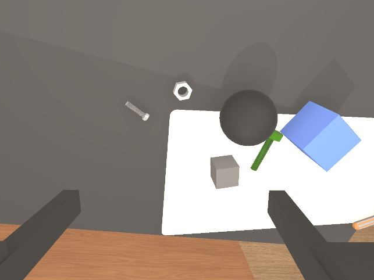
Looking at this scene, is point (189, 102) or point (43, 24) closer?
point (43, 24)

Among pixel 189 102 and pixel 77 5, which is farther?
pixel 189 102

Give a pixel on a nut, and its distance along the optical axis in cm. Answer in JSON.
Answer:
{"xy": [185, 95], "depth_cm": 28.4}

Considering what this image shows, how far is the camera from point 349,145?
29.4 cm

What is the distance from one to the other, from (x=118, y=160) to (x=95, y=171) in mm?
33

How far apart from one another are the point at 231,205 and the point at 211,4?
11.18 inches

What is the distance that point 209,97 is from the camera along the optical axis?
29.7 cm

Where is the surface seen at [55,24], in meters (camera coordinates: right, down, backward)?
(-0.131, -0.116, -0.237)

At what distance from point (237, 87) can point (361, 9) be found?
0.17m

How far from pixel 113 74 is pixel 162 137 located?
3.82 inches

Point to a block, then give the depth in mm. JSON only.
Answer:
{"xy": [320, 134], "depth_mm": 279}

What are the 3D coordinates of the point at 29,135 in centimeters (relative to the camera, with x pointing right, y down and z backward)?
(-18.3, -0.5, -28.3)

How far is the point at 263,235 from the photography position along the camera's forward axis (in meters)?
0.43

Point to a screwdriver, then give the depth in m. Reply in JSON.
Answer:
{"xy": [373, 219], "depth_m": 0.443}

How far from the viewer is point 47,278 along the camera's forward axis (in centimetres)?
59.7

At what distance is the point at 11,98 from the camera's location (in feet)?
0.86

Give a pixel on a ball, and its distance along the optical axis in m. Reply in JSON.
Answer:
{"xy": [248, 117], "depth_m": 0.247}

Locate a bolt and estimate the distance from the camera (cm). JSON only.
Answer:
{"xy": [265, 148], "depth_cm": 32.6}

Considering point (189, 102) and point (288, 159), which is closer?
point (189, 102)

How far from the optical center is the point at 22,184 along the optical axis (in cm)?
30.8

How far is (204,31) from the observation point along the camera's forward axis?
26.2 cm

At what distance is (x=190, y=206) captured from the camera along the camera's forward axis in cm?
36.9

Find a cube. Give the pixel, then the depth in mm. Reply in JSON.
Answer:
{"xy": [224, 171], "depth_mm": 311}
